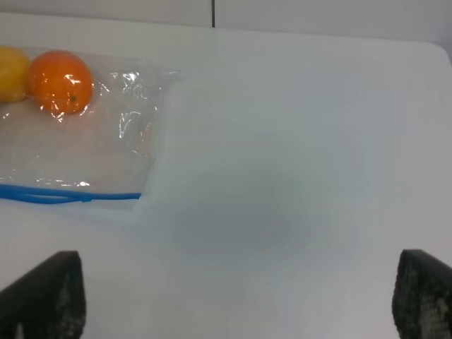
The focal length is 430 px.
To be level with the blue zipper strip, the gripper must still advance thirteen inches.
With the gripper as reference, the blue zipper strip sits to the left.
